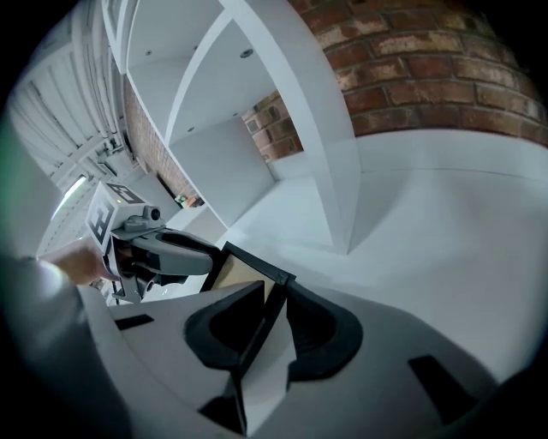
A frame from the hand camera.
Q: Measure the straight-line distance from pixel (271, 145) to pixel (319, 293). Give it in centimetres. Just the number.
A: 47.8
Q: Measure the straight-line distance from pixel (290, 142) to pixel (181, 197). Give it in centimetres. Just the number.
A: 161.5
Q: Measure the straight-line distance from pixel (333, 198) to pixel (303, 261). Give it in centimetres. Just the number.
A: 10.1
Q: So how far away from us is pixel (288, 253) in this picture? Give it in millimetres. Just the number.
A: 191
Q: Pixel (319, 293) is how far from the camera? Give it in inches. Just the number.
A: 5.1
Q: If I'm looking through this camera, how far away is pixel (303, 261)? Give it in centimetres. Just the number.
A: 17.0
